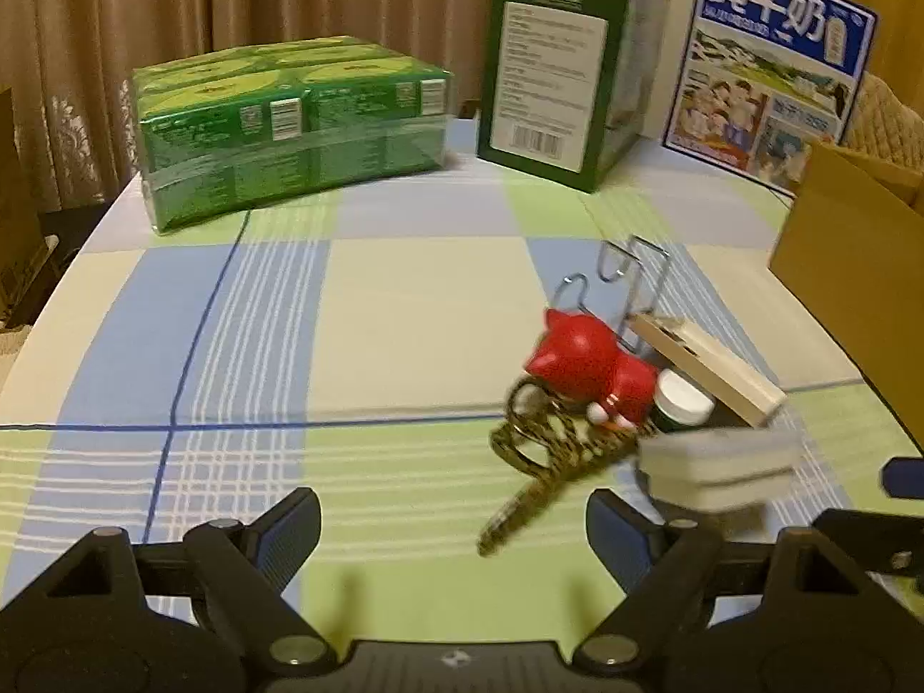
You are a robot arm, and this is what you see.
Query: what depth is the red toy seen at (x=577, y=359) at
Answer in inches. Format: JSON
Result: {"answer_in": 10.0}
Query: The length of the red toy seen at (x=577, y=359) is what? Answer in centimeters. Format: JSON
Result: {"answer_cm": 6.4}
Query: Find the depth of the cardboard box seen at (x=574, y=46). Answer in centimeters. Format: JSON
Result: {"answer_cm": 39.0}
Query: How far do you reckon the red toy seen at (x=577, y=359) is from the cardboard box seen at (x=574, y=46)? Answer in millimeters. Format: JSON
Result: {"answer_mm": 306}
